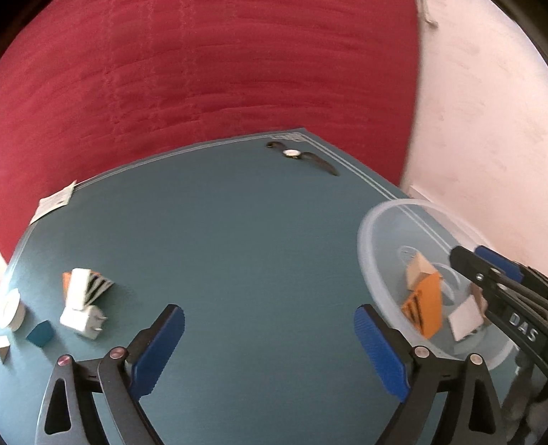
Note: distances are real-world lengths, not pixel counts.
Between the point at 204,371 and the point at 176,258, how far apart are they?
123 millimetres

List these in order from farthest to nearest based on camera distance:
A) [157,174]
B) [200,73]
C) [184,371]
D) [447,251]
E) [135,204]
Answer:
[200,73], [157,174], [135,204], [447,251], [184,371]

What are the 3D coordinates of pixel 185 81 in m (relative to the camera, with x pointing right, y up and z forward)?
(-0.200, 0.334, 0.405)

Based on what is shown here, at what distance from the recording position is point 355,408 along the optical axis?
0.103m

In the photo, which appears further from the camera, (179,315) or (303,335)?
(303,335)

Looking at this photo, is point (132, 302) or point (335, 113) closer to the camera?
point (132, 302)

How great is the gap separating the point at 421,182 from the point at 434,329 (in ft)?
2.659

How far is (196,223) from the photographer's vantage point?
0.260 meters

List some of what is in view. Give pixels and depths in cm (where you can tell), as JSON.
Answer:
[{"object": "small teal block", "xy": [39, 334]}, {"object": "pale wall", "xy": [484, 118]}, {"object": "white plug adapter", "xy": [82, 319]}, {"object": "small wooden wedge", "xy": [3, 347]}, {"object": "white card", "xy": [54, 203]}, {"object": "red fabric backdrop", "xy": [198, 65], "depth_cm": 39.0}]

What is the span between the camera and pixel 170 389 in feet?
0.370

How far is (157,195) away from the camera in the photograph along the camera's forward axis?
31.5cm

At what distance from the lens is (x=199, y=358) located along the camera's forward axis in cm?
13.6

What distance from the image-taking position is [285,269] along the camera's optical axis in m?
0.205

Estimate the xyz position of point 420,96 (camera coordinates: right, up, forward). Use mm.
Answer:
(564, 511, 612)

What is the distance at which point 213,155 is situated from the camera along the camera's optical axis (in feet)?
1.401

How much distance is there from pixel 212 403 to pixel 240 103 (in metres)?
0.562

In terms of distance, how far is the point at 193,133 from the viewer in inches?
19.02

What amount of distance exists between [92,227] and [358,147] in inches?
29.15
